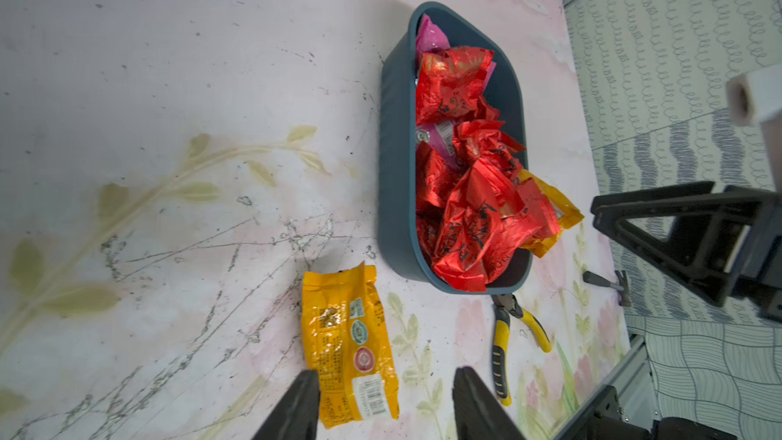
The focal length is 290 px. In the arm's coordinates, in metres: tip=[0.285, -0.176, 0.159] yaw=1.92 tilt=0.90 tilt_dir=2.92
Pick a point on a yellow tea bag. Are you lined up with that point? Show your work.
Yellow tea bag: at (349, 344)
Spot straight below the gripper: (275, 339)
Offset right in the image ≈ 0.041 m
Offset up in the image ≈ -0.002 m
Image right, in the arm's axes = (cos(yaw), sin(yaw)) = (cos(1.92), sin(1.92)) = (-0.342, 0.940)
Image up, in the arm's axes = (-sin(yaw), cos(yaw)) = (-0.940, -0.342)
Move = offset right × image right + offset up × image up = 0.041 × (-0.342, 0.940) + (-0.002) × (-0.940, -0.342) = (-0.012, 0.039) m
New position = tip + move = (0.285, -0.176) + (-0.012, 0.039) = (0.273, -0.137) m
Length of the move = √((-0.012)² + 0.039²) = 0.041 m
Lined up (within 0.02 m)? 0.041 ≥ 0.02, so no
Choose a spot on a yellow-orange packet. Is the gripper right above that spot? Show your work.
Yellow-orange packet: at (561, 209)
Spot straight below the gripper: (275, 339)
Offset right in the image ≈ 0.214 m
Offset up in the image ≈ 0.098 m
Image right, in the arm's axes = (cos(yaw), sin(yaw)) = (cos(1.92), sin(1.92)) = (-0.342, 0.940)
Image up, in the arm's axes = (-sin(yaw), cos(yaw)) = (-0.940, -0.342)
Move = offset right × image right + offset up × image up = 0.214 × (-0.342, 0.940) + 0.098 × (-0.940, -0.342) = (-0.165, 0.168) m
New position = tip + move = (0.285, -0.176) + (-0.165, 0.168) = (0.120, -0.008) m
Length of the move = √((-0.165)² + 0.168²) = 0.235 m
Lined up (within 0.02 m)? 0.235 ≥ 0.02, so no
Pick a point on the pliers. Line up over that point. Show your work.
Pliers: at (503, 353)
Spot straight below the gripper: (275, 339)
Offset right in the image ≈ 0.250 m
Offset up in the image ≈ -0.030 m
Image right, in the arm's axes = (cos(yaw), sin(yaw)) = (cos(1.92), sin(1.92)) = (-0.342, 0.940)
Image up, in the arm's axes = (-sin(yaw), cos(yaw)) = (-0.940, -0.342)
Move = offset right × image right + offset up × image up = 0.250 × (-0.342, 0.940) + (-0.030) × (-0.940, -0.342) = (-0.057, 0.245) m
New position = tip + move = (0.285, -0.176) + (-0.057, 0.245) = (0.228, 0.069) m
Length of the move = √((-0.057)² + 0.245²) = 0.252 m
Lined up already (within 0.02 m)? 0.252 ≥ 0.02, so no
